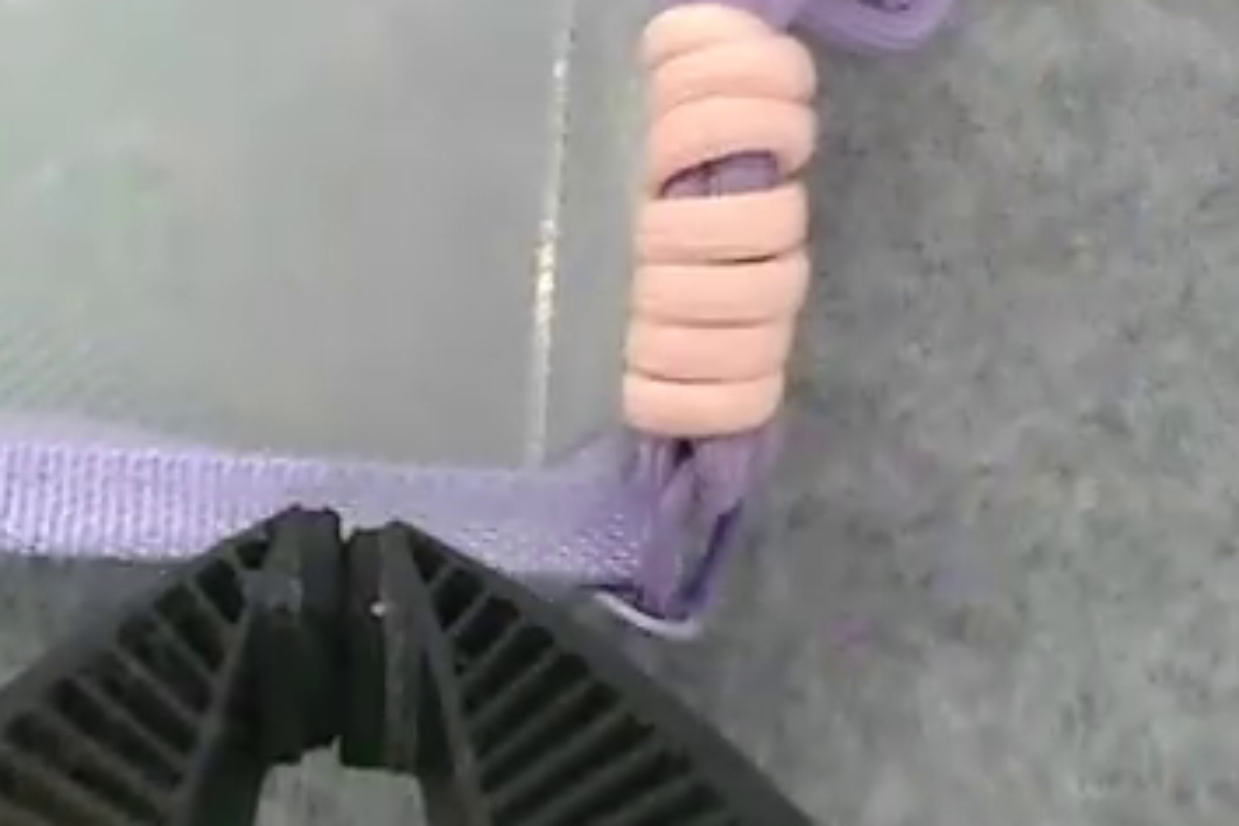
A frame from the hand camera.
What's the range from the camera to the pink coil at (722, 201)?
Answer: 6.5 in.
